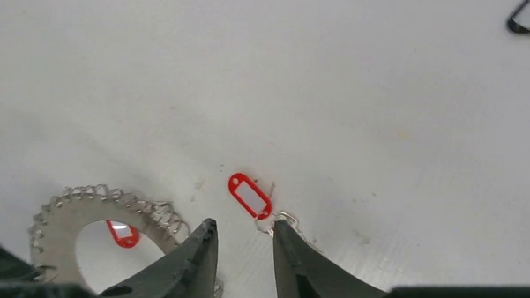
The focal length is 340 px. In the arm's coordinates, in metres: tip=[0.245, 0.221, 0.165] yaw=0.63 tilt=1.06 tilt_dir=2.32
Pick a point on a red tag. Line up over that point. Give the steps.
Red tag: at (252, 198)
Going straight down, the gripper lands at: (282, 234)
Offset right in the picture ≈ -0.026 m
Offset up in the picture ≈ 0.032 m
Picture right, in the arm's axes = (cos(yaw), sin(yaw)) = (cos(0.63), sin(0.63)) = (0.808, 0.589)
Picture up, in the arm's axes = (-sin(yaw), cos(yaw)) = (-0.589, 0.808)
Move = offset right · picture right + offset up · picture up = -0.026 · (0.808, 0.589) + 0.032 · (-0.589, 0.808) = (-0.040, 0.011) m
New position = tip + move = (0.245, 0.221) + (-0.040, 0.011) = (0.205, 0.232) m
Length of the move = √((-0.040)² + 0.011²) = 0.041 m
Lined up already (within 0.02 m)? 0.041 ≥ 0.02, so no
